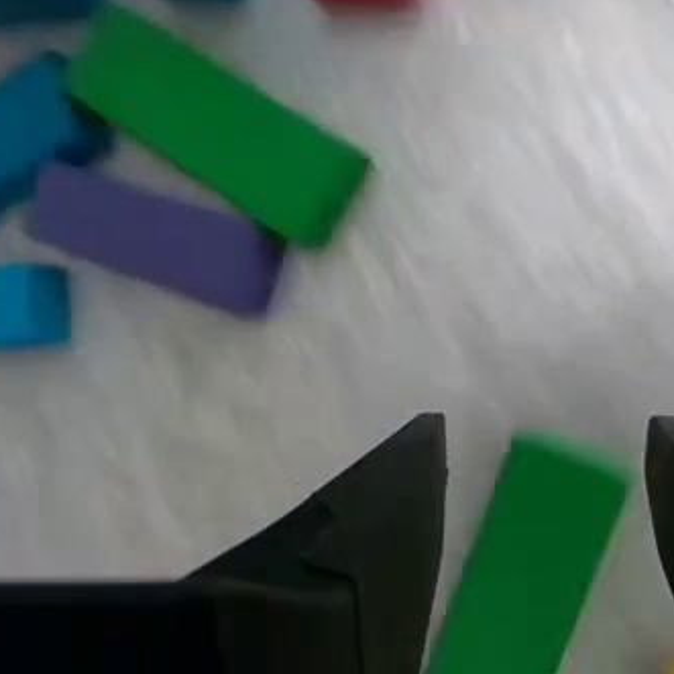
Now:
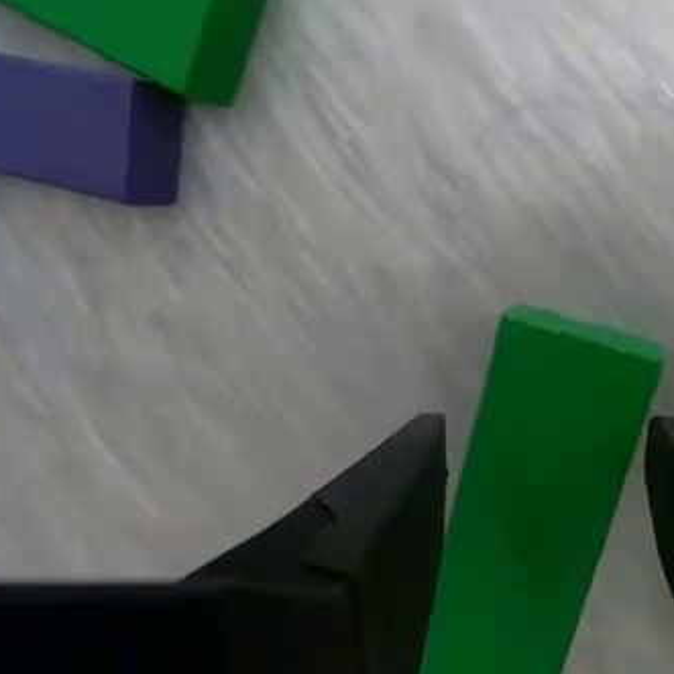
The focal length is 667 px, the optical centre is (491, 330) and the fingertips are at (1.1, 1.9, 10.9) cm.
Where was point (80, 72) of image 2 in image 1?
[215, 214]
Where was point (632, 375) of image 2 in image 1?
[607, 490]
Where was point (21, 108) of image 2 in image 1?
[165, 236]
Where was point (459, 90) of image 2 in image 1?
[493, 260]
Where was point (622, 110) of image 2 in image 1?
[612, 289]
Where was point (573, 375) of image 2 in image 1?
[563, 486]
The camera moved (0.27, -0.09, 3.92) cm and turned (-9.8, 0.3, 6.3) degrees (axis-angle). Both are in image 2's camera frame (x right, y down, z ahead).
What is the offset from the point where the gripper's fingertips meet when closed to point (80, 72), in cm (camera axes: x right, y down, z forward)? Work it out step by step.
In image 1: (215, 214)
Lens distortion: small
With the camera's turn undone = (215, 214) rotated by (9.8, -0.3, -6.3) degrees = (181, 125)
Parallax in x = 181 - 80 = 101 px
Pixels from centre = 181 - 491 = -310 px
Depth = (focal length × move right - pixels from centre × move ahead) / parallax = (667 × 0.27 - (-310) × 3.92) / 101 = (180.09 - (-1215.2)) / 101 = 1395.29 / 101 = 13.8 cm
Right of the camera ≈ -8.6 cm
Down from the camera ≈ -5.5 cm
Offset = (right, down, depth) - fingertips = (-8.6, -5.5, 13.8) - (1.1, 1.9, 10.9) = (-9.7, -7.4, 2.9) cm
Is that point where the fingertips would close? no
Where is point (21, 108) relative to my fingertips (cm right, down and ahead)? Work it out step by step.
In image 1: (165, 236)
Lens distortion: small
With the camera's turn undone = (165, 236) rotated by (9.8, -0.3, -6.3) degrees = (134, 154)
Parallax in x = 134 - 21 = 113 px
Pixels from centre = 134 - 491 = -357 px
Depth = (focal length × move right - pixels from centre × move ahead) / parallax = (667 × 0.27 - (-357) × 3.92) / 113 = (180.09 - (-1399.44)) / 113 = 1579.53 / 113 = 14.0 cm
Right of the camera = (x - centre x) × depth / focal length = (21 - 491) × 14.0 / 667 = -9.9 cm
Down from the camera = (y - centre y) × depth / focal length = (108 - 330) × 14.0 / 667 = -4.7 cm
Offset = (right, down, depth) - fingertips = (-9.9, -4.7, 14.0) - (1.1, 1.9, 10.9) = (-11.0, -6.6, 3.1) cm
Is that point where the fingertips would close? no
